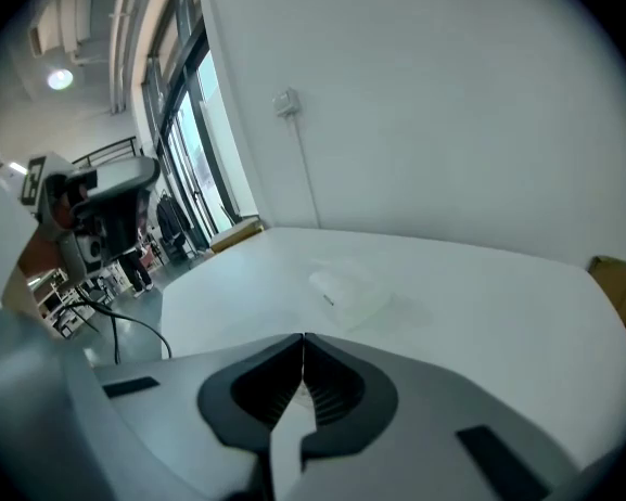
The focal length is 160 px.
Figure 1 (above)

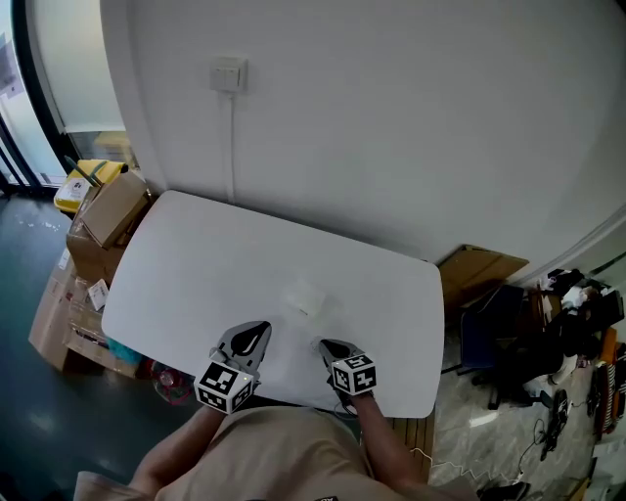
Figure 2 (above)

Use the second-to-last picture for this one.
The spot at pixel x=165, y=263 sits 3196 millimeters from the camera.
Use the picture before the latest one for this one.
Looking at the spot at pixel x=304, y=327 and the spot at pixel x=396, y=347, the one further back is the spot at pixel x=304, y=327.
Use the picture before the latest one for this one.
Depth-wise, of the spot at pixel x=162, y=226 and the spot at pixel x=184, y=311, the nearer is the spot at pixel x=184, y=311.
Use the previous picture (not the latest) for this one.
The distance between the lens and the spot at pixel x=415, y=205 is 432 millimeters.
